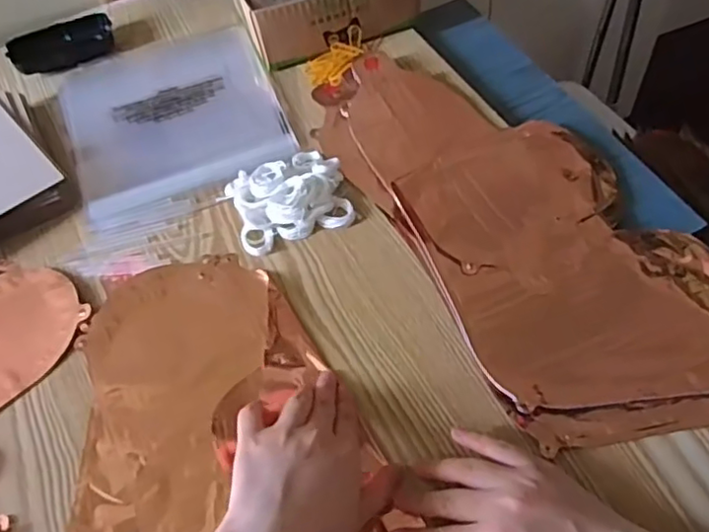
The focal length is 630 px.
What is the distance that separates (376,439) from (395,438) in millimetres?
14

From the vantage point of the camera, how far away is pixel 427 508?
404 millimetres

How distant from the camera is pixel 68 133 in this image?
0.664 m

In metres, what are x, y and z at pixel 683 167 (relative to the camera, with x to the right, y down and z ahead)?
(0.444, -0.133, 0.830)

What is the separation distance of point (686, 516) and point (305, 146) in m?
0.441

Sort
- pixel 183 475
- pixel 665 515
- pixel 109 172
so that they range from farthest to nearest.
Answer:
1. pixel 109 172
2. pixel 183 475
3. pixel 665 515

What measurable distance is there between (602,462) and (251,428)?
237mm

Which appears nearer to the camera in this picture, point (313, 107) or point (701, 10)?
point (313, 107)

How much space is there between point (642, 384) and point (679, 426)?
0.038 m

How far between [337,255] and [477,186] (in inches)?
5.37

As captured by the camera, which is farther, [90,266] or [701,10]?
[701,10]

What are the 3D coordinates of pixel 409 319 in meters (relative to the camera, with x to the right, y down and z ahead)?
(0.044, 0.042, 0.500)

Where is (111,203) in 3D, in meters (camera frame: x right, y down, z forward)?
(-0.223, -0.057, 0.593)

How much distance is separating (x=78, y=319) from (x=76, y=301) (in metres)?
0.020

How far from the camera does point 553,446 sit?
429 millimetres

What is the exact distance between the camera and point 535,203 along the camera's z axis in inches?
21.18

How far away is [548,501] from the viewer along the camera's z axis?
37.4 centimetres

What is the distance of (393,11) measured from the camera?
68.4cm

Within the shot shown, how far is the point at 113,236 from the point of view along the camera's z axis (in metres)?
0.579

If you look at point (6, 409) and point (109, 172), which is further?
point (109, 172)

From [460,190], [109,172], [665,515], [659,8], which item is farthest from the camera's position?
[659,8]

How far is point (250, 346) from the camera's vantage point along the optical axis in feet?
1.628

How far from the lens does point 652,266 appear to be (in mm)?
518
